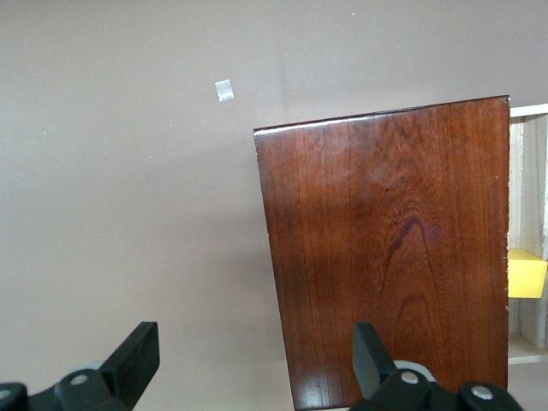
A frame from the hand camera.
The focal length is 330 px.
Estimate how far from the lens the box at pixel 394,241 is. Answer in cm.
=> 35.8
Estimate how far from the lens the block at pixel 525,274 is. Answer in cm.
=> 41.8
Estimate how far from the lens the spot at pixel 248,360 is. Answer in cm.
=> 63.2
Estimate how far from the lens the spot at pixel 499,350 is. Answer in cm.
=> 38.2
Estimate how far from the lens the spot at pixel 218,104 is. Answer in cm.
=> 53.9
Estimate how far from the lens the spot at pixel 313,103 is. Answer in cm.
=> 53.4
